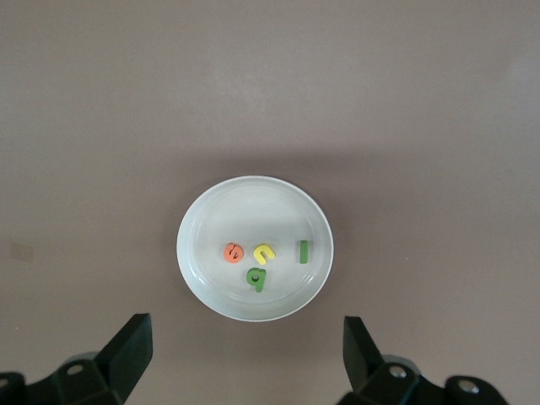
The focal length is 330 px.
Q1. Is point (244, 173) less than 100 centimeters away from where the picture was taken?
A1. yes

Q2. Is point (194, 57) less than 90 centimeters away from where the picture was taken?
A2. yes

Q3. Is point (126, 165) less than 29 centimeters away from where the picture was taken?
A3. no

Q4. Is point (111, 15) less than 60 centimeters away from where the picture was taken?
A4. yes

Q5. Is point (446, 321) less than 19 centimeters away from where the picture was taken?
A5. no

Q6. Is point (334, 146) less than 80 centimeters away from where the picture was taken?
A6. yes

